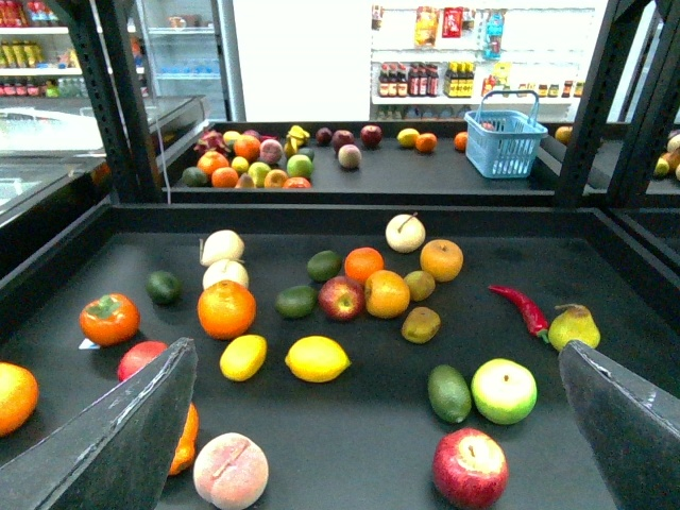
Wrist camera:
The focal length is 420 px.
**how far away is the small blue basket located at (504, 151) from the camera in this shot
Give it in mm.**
The image puts the small blue basket located at (504, 151) at a depth of 1331 mm.

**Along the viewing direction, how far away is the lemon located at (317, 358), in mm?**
From where the picture was taken, the lemon located at (317, 358) is about 625 mm away.

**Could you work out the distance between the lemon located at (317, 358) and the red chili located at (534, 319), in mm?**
The actual distance between the lemon located at (317, 358) and the red chili located at (534, 319) is close to 387 mm.

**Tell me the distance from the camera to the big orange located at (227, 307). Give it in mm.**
The big orange located at (227, 307) sits 687 mm from the camera.

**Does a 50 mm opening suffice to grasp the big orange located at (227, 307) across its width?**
nope

